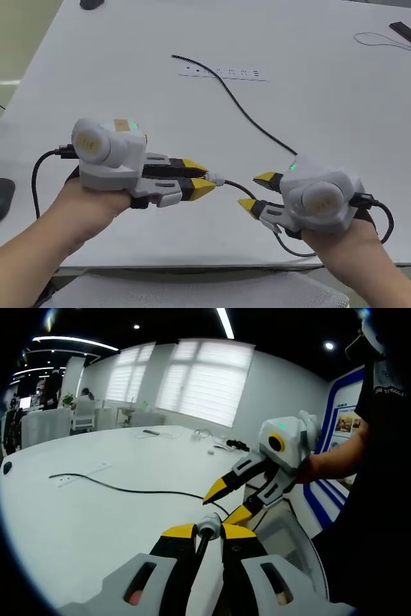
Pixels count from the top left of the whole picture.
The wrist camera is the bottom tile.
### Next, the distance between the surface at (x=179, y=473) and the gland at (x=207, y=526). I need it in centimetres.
around 55.4 centimetres

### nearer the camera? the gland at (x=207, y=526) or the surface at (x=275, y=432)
the gland at (x=207, y=526)

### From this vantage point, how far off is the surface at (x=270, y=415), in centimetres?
around 206.9 centimetres

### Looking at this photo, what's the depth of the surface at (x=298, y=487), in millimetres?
around 2013 millimetres

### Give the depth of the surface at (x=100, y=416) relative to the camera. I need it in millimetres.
around 2360 millimetres

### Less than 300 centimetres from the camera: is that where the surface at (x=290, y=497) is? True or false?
true

